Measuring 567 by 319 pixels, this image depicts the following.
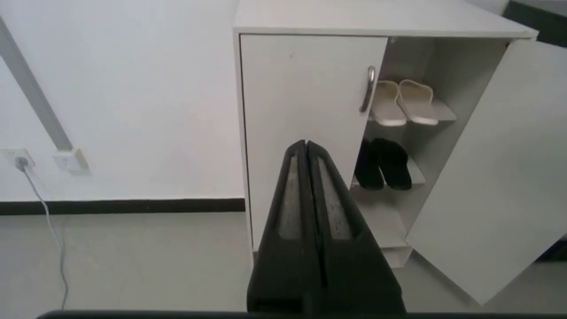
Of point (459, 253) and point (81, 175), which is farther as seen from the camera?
point (81, 175)

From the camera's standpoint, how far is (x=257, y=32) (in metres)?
0.466

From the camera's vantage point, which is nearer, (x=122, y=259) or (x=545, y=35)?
(x=545, y=35)

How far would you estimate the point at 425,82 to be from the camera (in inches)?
34.30

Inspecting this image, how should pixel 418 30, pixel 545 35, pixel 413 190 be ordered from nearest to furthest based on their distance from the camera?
pixel 418 30
pixel 545 35
pixel 413 190

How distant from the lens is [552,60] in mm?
506

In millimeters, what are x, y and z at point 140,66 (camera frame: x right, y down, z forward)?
(-403, -273, 808)

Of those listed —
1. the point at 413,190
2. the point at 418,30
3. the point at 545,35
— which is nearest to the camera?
the point at 418,30

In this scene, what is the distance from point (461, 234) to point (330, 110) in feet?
1.763

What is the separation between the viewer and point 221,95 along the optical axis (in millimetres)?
877

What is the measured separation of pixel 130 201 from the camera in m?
1.146

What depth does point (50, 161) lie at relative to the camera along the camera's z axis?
1.009m

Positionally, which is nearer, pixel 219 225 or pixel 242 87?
pixel 242 87

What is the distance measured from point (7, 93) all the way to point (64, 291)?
0.661 m

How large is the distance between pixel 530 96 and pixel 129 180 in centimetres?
120.8

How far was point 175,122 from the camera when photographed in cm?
93.2

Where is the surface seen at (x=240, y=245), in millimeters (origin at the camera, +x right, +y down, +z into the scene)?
(-162, 318, 1109)

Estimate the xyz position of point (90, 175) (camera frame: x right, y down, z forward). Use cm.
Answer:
(-71.2, 4.5, 105.6)

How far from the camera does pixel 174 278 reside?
3.316 feet

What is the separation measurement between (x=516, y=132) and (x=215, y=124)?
79.5 cm

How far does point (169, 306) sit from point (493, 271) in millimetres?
947

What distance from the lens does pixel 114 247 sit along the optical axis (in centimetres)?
108.6

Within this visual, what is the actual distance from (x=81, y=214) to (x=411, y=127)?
1.333 metres
